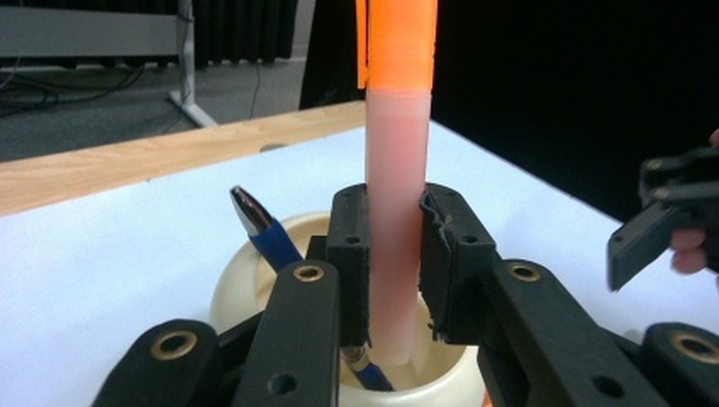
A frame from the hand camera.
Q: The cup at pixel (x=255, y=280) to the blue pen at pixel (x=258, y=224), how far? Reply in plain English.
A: Around 2.0 cm, point to point.
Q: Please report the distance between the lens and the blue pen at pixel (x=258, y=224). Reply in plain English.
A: About 11.6 cm from the camera.
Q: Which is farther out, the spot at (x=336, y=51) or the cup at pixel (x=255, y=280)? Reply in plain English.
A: The spot at (x=336, y=51) is farther.
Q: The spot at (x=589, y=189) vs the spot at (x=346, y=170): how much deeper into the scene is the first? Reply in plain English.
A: It's 36.0 cm farther away.
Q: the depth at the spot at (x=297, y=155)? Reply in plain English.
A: The depth is 38.8 cm.
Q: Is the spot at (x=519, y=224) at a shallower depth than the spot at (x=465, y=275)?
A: No.
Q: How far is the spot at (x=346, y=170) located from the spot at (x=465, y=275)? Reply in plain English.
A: roughly 31.7 cm
